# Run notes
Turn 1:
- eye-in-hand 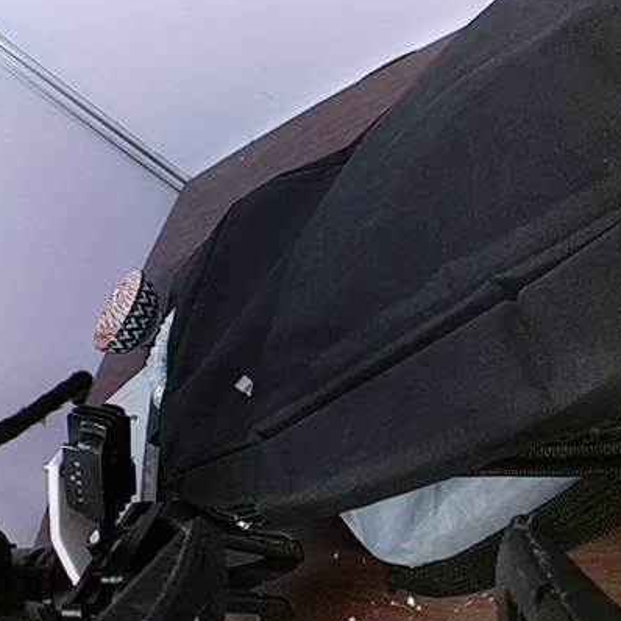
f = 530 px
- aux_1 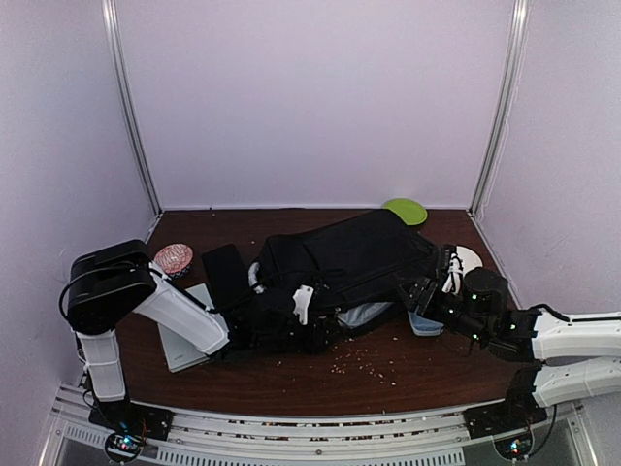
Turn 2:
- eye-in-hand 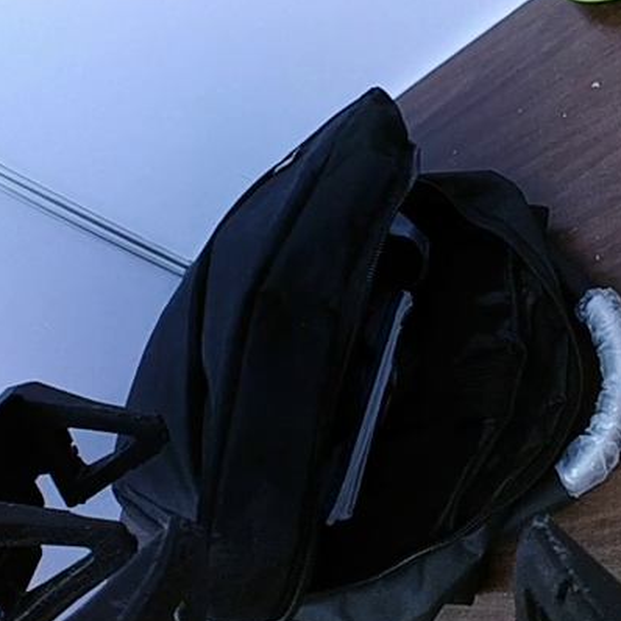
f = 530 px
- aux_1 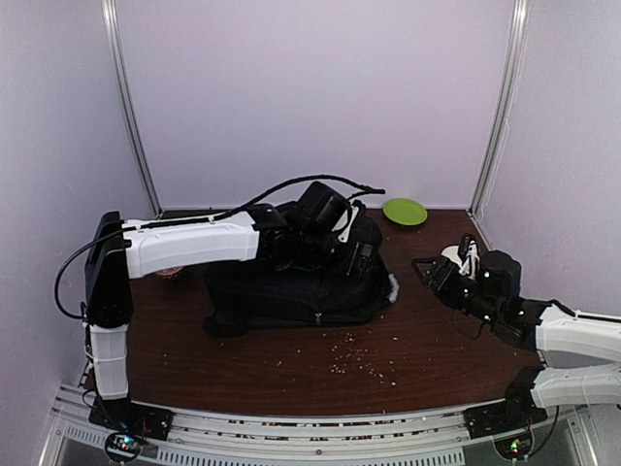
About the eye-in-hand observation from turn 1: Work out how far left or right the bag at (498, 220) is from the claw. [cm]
Best guess: 4.8 cm to the right.
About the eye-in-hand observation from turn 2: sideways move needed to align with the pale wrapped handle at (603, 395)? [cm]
Close to 11.6 cm to the right.
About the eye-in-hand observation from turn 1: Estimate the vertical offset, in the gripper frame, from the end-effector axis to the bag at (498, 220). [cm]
About 3.0 cm up.
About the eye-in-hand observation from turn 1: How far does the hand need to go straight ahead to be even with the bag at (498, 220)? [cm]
Roughly 10.3 cm.
